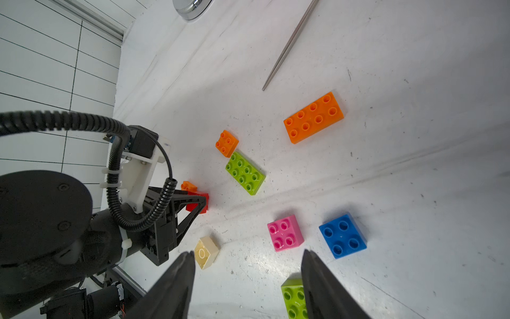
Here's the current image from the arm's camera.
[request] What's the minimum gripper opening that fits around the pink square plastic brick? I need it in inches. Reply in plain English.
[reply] A gripper closing on the pink square plastic brick needs an opening of about 1.4 inches.
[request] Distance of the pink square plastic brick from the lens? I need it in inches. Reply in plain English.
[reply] The distance between the camera and the pink square plastic brick comes out to 8.2 inches.
